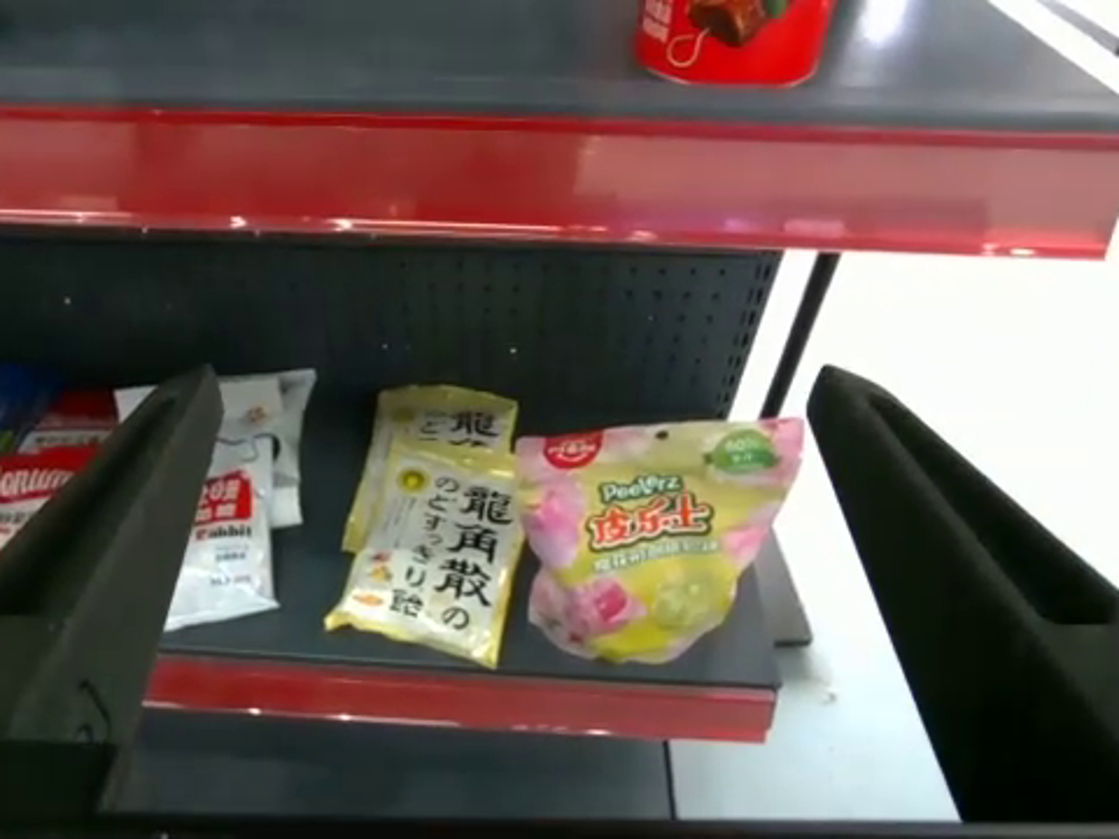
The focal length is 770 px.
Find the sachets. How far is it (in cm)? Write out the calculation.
Pixel: (434, 537)
Endpoints: (367, 528), (517, 563)
Span in pixels = √((517 − 367)² + (563 − 528)²) = 154 px
Physical span ≈ 12.4 cm
Distance from the camera = focal length × physical span / span in pixels = 770 × 12.4 / 154 = 62.0 cm
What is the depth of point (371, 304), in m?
0.694
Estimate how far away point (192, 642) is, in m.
0.581
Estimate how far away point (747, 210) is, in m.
0.260
